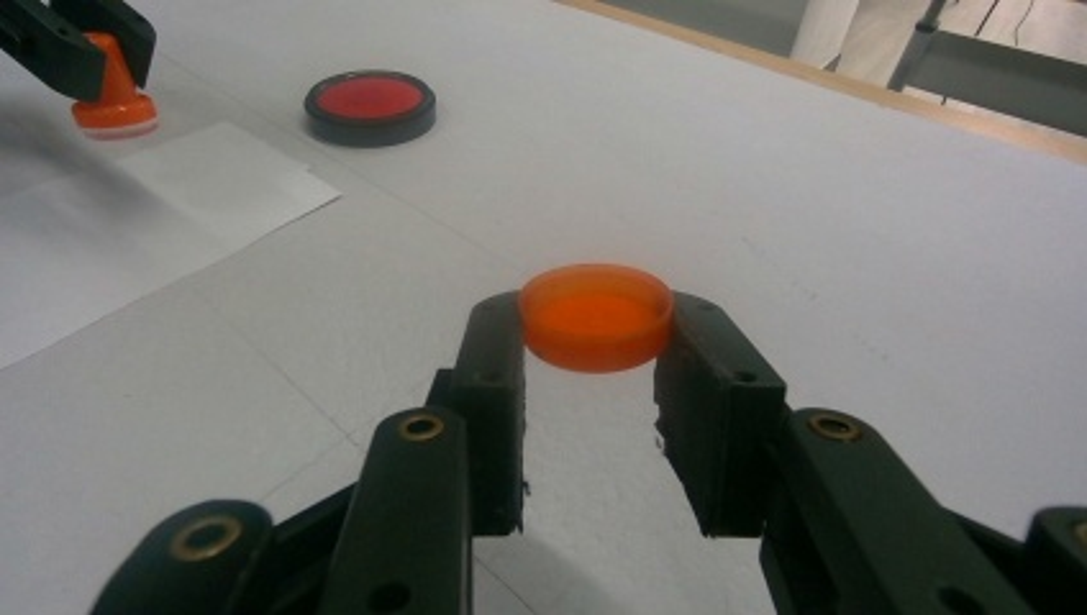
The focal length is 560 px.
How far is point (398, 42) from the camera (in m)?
0.39
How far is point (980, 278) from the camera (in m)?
0.24
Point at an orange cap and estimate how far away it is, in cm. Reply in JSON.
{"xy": [119, 116], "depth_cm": 19.9}
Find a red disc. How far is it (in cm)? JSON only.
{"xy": [373, 96], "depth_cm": 30.2}
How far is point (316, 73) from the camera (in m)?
0.35
